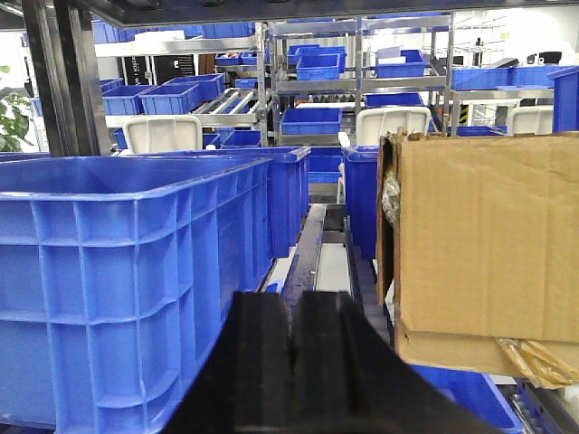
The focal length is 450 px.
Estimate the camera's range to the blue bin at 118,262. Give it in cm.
~27 cm
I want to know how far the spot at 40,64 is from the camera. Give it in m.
~0.89 m
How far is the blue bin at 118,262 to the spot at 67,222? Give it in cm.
~4 cm
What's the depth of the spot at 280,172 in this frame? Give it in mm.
~658 mm
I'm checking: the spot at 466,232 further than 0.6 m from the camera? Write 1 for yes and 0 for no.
0
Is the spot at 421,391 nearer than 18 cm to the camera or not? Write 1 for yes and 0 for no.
1
